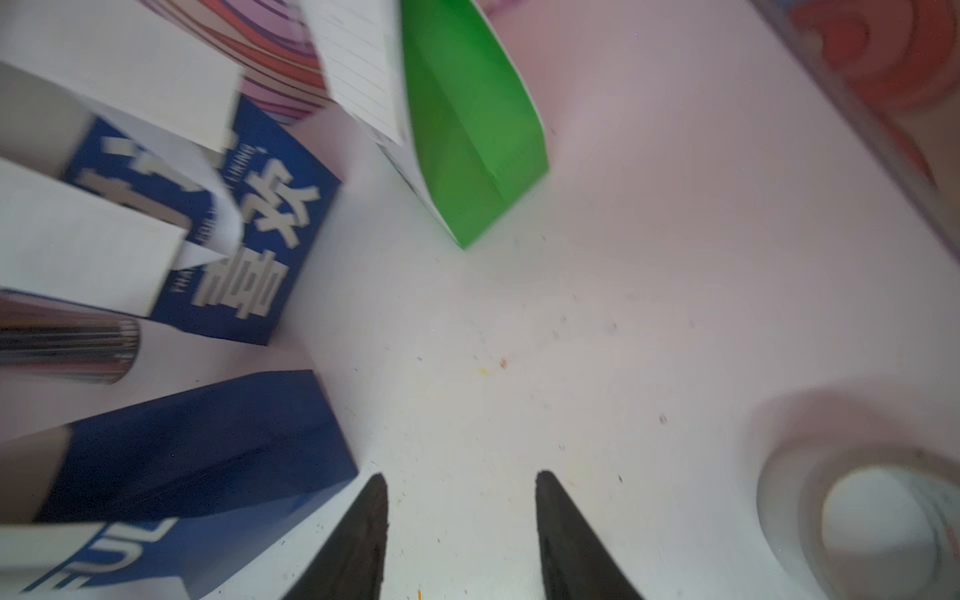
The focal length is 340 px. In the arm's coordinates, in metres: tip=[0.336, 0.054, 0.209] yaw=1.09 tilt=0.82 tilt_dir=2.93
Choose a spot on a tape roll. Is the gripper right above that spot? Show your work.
Tape roll: at (858, 511)
Going straight down, the gripper lands at: (533, 444)
Gap right in the image ≈ 0.186 m
Gap up in the image ≈ -0.028 m
Image right, in the arm's axes = (cos(yaw), sin(yaw)) = (cos(1.09), sin(1.09)) = (0.462, 0.887)
Image up, in the arm's axes = (-sin(yaw), cos(yaw)) = (-0.887, 0.462)
Move = gap right × image right + gap up × image up = 0.186 × (0.462, 0.887) + (-0.028) × (-0.887, 0.462) = (0.111, 0.152) m
Target = tip + move = (0.336, 0.054) + (0.111, 0.152) = (0.447, 0.206) m
Distance to move = √(0.111² + 0.152²) = 0.188 m
Lined up (within 0.02 m)? 0.188 ≥ 0.02, so no
